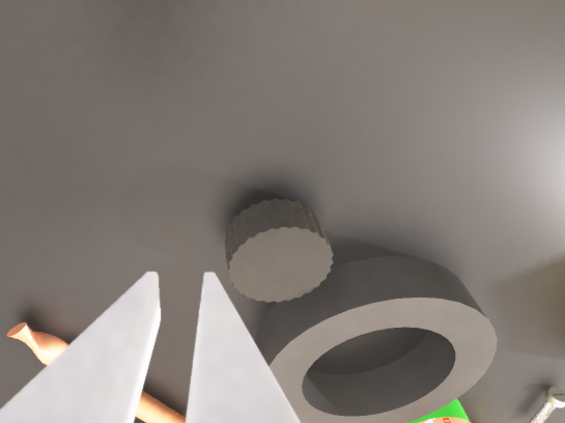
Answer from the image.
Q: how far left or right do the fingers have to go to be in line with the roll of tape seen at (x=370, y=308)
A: 7.0 centimetres right.
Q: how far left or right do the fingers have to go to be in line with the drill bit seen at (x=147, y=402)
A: 3.4 centimetres left.
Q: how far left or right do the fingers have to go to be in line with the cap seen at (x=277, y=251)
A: 2.9 centimetres right.
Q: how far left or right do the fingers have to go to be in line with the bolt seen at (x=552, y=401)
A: 21.8 centimetres right.
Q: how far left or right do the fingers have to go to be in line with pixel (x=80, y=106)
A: 3.9 centimetres left.
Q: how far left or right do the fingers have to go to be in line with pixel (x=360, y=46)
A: 5.3 centimetres right.
